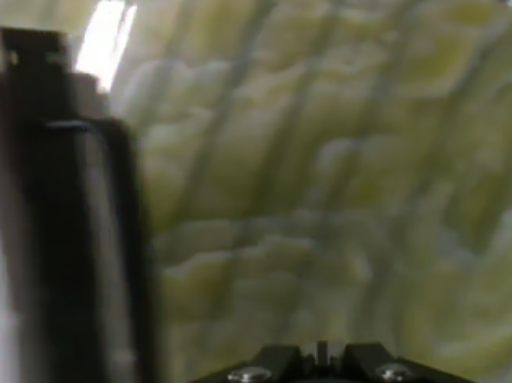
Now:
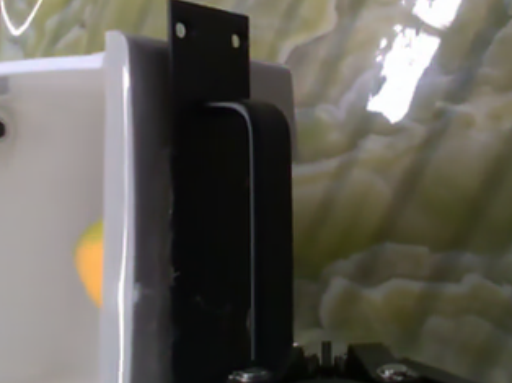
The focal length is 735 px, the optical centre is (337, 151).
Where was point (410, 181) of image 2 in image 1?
[201, 162]
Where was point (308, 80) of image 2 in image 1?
hidden
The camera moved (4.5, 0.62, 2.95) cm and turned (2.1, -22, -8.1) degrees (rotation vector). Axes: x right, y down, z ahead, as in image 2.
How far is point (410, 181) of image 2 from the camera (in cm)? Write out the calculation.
Same point in image 1: (201, 162)
Lens distortion: small
With the camera's turn undone = (201, 162) rotated by (-2.1, 22, 8.1) degrees = (484, 190)
Disparity in x = 484 - 410 = 74 px
Pixels from centre = 484 - 337 = 147 px
Depth = (focal length · move right - pixels from centre · move ahead) / disparity = (735 · 4.5 - 147 · 2.95) / 74 = (3307.5 - 433.65) / 74 = 2873.85 / 74 = 38.8 cm
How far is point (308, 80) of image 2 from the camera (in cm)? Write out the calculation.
Same point in image 1: hidden, so can't triangulate
Estimated depth ≈ 42.7 cm
